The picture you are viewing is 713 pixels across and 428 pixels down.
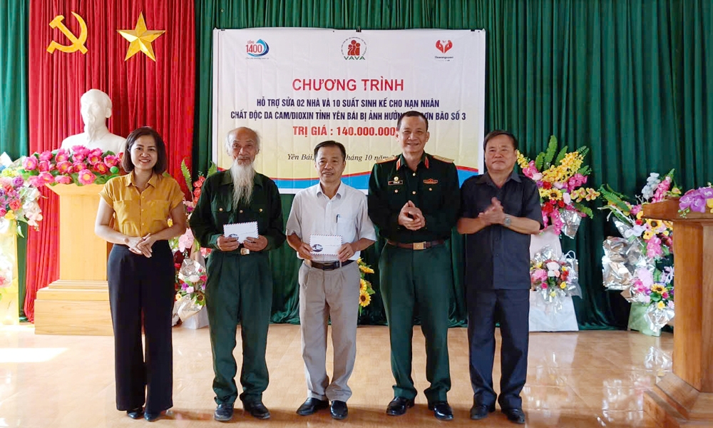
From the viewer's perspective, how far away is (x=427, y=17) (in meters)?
5.38

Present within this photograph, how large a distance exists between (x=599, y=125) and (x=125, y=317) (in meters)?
4.47

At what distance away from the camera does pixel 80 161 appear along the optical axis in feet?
15.4

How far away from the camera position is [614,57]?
5.38m

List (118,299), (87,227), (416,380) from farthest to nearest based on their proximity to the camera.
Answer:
(87,227) → (416,380) → (118,299)

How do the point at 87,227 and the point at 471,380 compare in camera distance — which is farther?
the point at 87,227

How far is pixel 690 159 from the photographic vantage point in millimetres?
5355

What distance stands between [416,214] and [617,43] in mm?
3736

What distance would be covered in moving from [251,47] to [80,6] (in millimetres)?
1679

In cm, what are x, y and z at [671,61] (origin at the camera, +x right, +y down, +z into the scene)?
(294, -142, 535)

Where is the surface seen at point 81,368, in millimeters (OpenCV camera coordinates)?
(-1822, 1023, 3793)

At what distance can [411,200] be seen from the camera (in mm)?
2971

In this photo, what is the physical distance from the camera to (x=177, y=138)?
214 inches

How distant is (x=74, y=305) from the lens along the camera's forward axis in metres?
4.80

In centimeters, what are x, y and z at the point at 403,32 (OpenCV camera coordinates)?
(44, -169, 534)

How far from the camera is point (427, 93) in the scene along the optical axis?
5.34m

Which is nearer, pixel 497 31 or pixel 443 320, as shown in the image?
pixel 443 320

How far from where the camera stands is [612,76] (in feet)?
17.6

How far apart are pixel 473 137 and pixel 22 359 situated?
13.4 feet

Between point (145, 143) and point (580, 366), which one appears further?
point (580, 366)

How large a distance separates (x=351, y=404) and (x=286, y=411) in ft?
1.18

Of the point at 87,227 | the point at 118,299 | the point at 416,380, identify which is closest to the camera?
the point at 118,299

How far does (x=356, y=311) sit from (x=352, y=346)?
174 mm
